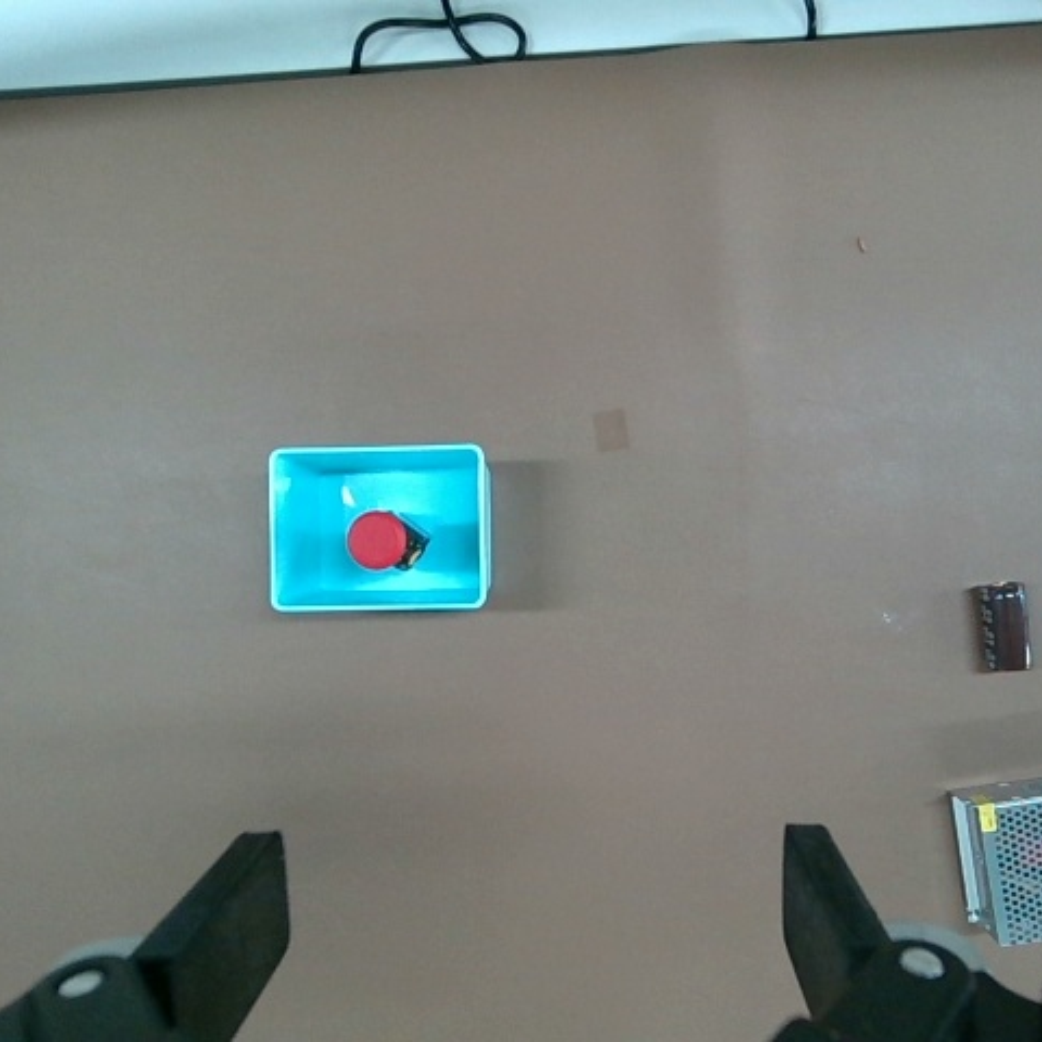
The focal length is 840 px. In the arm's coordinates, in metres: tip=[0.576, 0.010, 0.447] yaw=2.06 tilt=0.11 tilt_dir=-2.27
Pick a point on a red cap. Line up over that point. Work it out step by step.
Red cap: pixel (376, 541)
Spot straight below the gripper: (605, 620)
Gap right in the picture: about -0.145 m
Gap up in the picture: about 0.061 m
Picture right, in the arm's axes = (cos(yaw), sin(yaw)) = (cos(2.06), sin(2.06)) = (-0.470, 0.883)
Picture up, in the arm's axes = (-sin(yaw), cos(yaw)) = (-0.883, -0.470)
Move = gap right * picture right + gap up * picture up = -0.145 * (-0.470, 0.883) + 0.061 * (-0.883, -0.470) = (0.014, -0.157) m
New position = tip + move = (0.576, 0.010) + (0.014, -0.157) = (0.590, -0.147) m
Length of the move = sqrt(0.014^2 + (-0.157)^2) = 0.158 m
Lined up to begin with (within 0.02 m)? 0.158 >= 0.02, so no
